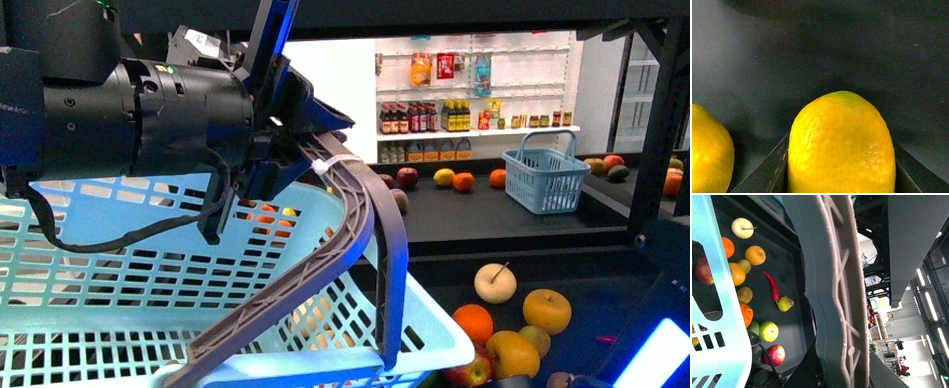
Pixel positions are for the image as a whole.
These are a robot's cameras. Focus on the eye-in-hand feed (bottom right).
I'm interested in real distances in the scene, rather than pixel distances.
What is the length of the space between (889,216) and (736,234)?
0.579 metres

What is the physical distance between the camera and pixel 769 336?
23.91 inches

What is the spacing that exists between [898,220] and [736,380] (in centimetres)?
36.6

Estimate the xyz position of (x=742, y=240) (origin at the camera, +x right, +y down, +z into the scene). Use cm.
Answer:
(-33.1, -22.4, 68.1)

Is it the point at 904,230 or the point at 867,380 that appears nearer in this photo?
the point at 867,380

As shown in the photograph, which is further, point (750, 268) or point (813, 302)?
point (750, 268)

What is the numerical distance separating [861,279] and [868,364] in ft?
0.111

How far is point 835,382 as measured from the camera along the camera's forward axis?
62 mm

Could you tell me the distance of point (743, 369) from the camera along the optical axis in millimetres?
201

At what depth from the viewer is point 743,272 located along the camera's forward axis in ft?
1.826

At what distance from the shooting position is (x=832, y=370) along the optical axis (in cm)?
6.1

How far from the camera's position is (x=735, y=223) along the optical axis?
0.613m

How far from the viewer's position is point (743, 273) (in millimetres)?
556

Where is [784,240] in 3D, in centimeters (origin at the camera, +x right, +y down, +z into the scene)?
(-20.4, -30.1, 90.6)

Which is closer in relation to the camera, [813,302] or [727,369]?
[813,302]

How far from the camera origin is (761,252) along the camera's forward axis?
0.674m

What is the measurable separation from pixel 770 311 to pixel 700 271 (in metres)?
0.338
